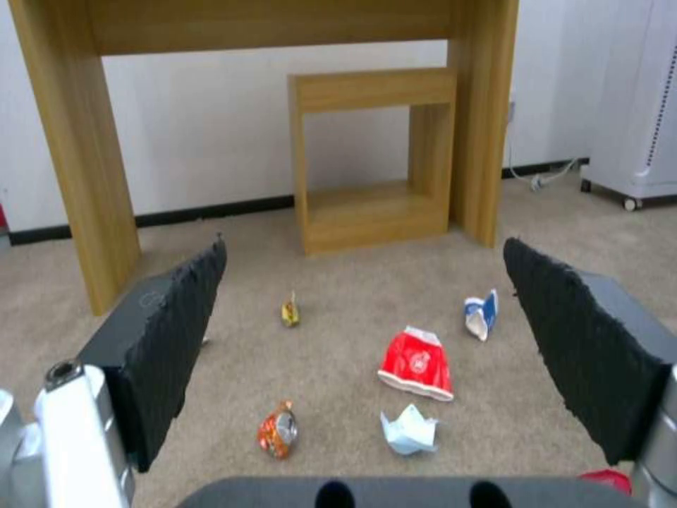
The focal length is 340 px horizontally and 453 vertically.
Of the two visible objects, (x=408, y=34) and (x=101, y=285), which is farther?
(x=408, y=34)

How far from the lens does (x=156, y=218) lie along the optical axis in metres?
1.550

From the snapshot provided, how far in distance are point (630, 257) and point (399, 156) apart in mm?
980

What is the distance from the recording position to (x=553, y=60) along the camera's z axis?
1773mm

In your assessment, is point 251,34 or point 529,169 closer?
point 251,34

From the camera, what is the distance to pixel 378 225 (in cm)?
128.2

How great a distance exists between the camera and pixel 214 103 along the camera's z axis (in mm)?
1493

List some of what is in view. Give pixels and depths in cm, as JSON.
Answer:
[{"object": "red-white carton", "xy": [415, 363], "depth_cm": 73.6}, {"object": "crushed orange can", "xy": [279, 431], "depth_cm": 61.9}]

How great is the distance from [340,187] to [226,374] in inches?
41.42

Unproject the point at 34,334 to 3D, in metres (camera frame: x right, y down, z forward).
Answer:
(-0.867, 0.173, 0.947)

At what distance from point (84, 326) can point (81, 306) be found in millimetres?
121

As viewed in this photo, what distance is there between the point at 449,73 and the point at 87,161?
1194mm

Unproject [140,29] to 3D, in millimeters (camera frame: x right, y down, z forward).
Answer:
(-675, -569, 1131)

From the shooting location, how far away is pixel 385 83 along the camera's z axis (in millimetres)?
1163

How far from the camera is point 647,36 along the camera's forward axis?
1.335 meters

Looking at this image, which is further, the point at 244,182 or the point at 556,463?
the point at 244,182

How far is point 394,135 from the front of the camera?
168.6 centimetres

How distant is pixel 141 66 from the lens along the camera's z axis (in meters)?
1.395
